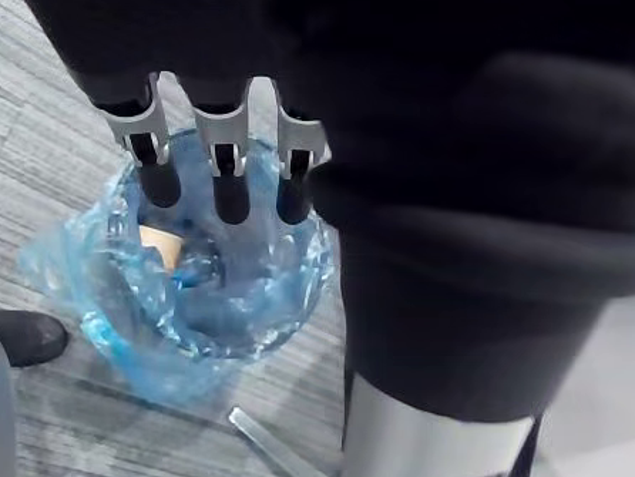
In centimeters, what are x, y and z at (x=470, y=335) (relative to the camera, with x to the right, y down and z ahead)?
(2.1, 1.3, 5.7)

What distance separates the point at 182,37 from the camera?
6.6cm

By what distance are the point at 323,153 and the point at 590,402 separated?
0.98m

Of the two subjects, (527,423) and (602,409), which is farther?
(602,409)

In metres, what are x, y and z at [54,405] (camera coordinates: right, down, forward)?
(-0.331, 0.209, 0.520)

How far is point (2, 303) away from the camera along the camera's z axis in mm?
509

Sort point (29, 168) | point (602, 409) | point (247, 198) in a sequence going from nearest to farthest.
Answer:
1. point (247, 198)
2. point (29, 168)
3. point (602, 409)

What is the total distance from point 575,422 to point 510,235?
103.3 cm

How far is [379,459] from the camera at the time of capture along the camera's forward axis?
0.245ft

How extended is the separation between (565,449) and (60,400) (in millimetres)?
926

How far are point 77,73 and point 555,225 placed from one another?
0.280 feet

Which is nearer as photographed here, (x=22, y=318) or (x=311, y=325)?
(x=22, y=318)

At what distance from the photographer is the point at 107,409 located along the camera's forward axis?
0.55 m

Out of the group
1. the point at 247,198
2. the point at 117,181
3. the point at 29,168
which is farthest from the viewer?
the point at 29,168

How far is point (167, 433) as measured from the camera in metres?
0.58

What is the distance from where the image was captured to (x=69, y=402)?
528 mm

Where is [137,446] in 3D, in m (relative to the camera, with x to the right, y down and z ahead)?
(-0.246, 0.283, 0.560)

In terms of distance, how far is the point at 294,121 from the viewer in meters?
0.13

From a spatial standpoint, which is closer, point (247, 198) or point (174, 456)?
point (247, 198)

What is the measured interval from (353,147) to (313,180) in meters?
0.01

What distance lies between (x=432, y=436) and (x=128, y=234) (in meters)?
0.35

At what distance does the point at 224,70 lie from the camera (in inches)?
2.88

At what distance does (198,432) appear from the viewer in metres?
0.60
